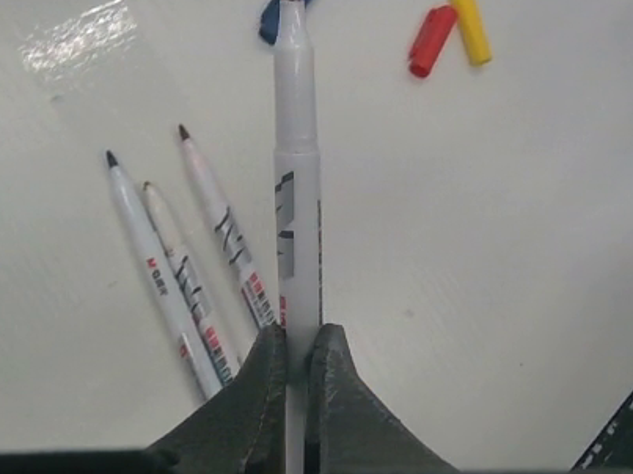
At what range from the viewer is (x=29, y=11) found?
0.238 meters

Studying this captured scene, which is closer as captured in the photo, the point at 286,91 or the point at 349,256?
the point at 286,91

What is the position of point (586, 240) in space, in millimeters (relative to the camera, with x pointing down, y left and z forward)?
(2, -156, 346)

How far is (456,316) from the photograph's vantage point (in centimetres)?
30.1

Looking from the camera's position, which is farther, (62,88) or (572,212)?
(572,212)

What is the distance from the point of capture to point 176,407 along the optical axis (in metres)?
0.240

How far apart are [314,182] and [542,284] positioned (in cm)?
23.5

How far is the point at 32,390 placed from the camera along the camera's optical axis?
0.220 m

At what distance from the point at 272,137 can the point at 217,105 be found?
0.027m

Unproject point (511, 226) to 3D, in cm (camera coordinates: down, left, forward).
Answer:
(-0.5, -10.5, 32.4)

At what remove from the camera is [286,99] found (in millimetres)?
125

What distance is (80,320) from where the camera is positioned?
23.0 cm

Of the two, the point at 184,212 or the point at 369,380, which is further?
the point at 369,380

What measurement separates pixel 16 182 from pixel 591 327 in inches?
11.69

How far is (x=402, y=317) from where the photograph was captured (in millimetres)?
288

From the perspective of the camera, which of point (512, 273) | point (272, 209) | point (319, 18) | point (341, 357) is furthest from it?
point (512, 273)

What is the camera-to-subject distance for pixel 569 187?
34.7 cm

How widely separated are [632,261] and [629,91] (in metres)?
0.110

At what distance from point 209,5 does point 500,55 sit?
0.165 meters

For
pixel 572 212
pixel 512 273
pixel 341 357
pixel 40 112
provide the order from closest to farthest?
pixel 341 357 → pixel 40 112 → pixel 512 273 → pixel 572 212

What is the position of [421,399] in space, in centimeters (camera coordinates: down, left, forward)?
(7.7, -5.0, 28.6)

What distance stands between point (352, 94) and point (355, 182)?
4.3 centimetres

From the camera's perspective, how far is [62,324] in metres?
0.228
